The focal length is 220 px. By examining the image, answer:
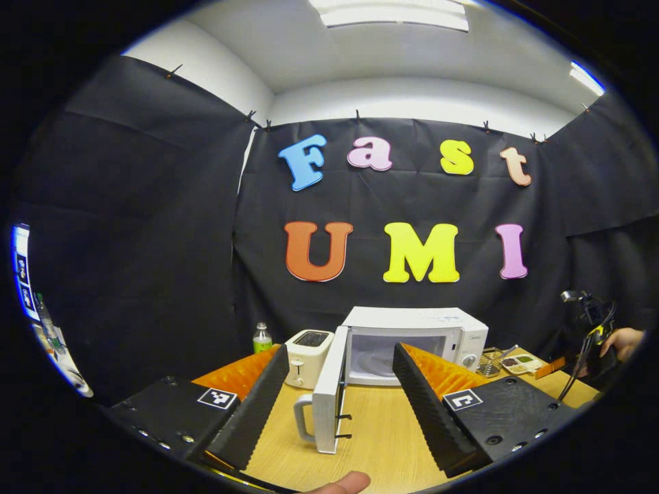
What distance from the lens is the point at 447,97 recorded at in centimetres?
91.9

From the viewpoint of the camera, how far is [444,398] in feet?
0.20

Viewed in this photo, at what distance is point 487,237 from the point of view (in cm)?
78.3

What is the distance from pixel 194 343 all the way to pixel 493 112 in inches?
85.52

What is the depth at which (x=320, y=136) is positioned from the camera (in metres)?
1.03

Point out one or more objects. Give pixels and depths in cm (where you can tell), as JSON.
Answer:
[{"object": "white microwave", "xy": [416, 339]}, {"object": "white toaster", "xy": [306, 353], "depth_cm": 49.5}, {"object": "green bottle", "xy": [262, 338], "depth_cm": 57.3}]

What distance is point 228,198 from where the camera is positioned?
3.079 feet

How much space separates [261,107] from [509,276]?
2.29 meters

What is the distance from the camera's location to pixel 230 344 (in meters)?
0.86

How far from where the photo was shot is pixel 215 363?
767mm

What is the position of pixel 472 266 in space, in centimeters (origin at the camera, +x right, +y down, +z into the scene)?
(60.0, 9.3, 78.0)

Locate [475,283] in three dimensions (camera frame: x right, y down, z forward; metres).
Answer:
(0.607, 0.175, 0.759)

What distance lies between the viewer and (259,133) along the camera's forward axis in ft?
3.52

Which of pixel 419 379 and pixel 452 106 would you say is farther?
pixel 452 106

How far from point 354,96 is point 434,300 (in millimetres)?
1651

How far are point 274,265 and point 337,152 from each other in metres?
0.69

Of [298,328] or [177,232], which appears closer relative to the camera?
[177,232]

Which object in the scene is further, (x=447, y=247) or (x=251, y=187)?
(x=251, y=187)
